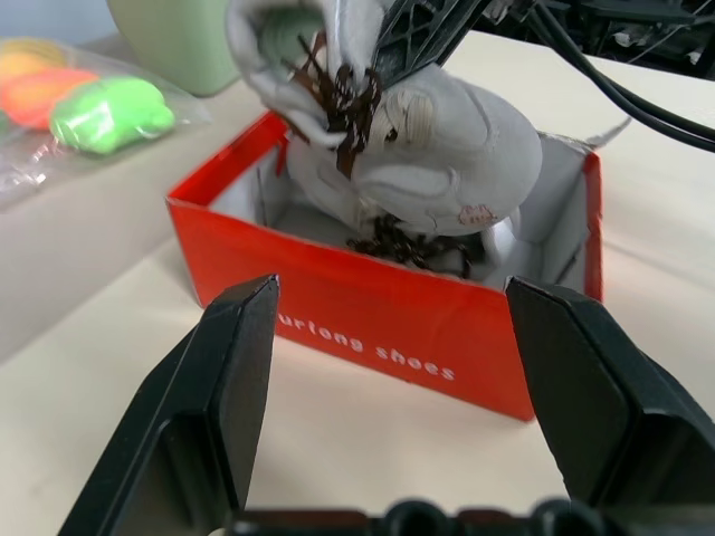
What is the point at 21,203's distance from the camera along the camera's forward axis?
31.7 cm

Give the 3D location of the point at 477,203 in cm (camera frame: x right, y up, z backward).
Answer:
(5.4, 3.1, -19.9)

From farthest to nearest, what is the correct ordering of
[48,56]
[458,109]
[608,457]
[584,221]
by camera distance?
1. [48,56]
2. [584,221]
3. [458,109]
4. [608,457]

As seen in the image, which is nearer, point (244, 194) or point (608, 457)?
point (608, 457)

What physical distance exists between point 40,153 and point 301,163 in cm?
23.6

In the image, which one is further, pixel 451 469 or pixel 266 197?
pixel 266 197

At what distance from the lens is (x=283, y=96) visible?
16.8 cm

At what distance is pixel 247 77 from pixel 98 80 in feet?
0.922

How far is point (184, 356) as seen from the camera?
0.221 feet

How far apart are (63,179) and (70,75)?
125 mm

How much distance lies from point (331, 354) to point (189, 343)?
17.0 centimetres

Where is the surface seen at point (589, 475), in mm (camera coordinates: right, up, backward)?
(37, -32, -69)

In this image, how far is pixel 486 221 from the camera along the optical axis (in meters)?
0.207

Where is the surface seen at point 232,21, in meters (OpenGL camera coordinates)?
(-0.044, 0.089, -0.154)

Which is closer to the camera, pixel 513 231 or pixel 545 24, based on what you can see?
pixel 545 24

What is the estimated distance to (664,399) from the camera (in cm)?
6.1

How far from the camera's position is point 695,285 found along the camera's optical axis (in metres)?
0.287

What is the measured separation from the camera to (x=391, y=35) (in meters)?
0.161

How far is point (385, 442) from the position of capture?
201 millimetres

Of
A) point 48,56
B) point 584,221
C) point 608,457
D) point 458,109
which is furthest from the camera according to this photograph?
point 48,56

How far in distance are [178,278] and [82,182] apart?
0.478ft

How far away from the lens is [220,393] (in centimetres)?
6.1

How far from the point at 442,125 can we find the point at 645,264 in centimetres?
21.3
